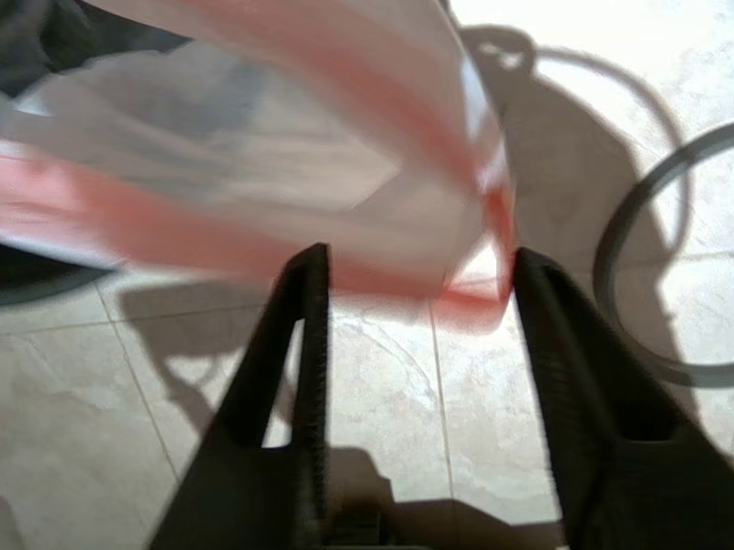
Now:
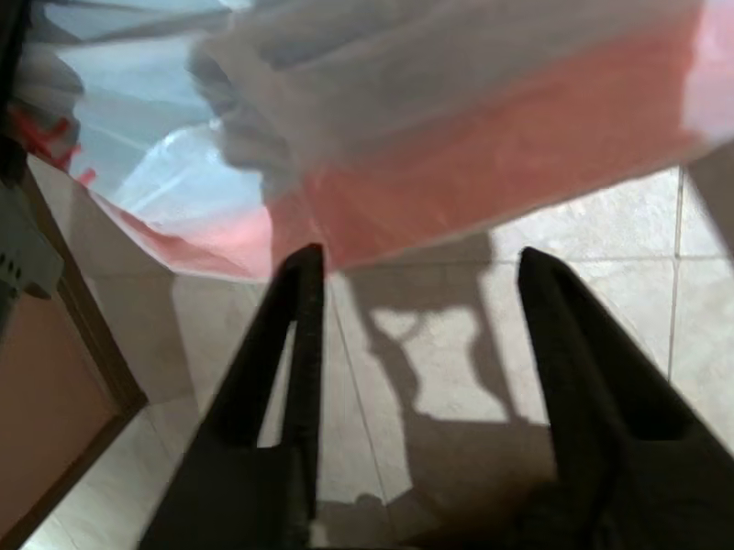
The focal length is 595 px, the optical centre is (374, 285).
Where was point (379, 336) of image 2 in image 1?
[176, 383]
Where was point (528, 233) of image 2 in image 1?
hidden
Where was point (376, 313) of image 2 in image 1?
[170, 361]
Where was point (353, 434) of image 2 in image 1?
[163, 483]
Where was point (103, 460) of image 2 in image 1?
out of view
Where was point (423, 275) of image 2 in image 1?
[210, 320]
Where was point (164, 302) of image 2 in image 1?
out of view
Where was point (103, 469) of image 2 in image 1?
out of view
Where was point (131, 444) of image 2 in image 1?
out of view
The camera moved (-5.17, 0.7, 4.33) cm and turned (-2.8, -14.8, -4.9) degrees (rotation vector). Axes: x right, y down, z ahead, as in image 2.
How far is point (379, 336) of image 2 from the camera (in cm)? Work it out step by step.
Same point in image 1: (176, 383)
Lens distortion: small
Corrected for the turn = (176, 383) rotated by (2.8, 14.8, 4.9) degrees = (331, 339)
Disparity in x = 331 - 379 = -48 px
Pixels from centre = 331 - 374 = -43 px
Depth = (focal length * move right - pixels from centre * move ahead) / disparity = (595 * (-5.17) - (-43) * 4.33) / (-48) = (-3076.15 - (-186.19)) / (-48) = -2889.96 / (-48) = 60.2 cm
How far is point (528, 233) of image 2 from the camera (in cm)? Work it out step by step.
Same point in image 1: hidden, so can't triangulate
Depth by eye ≈ 49.2 cm
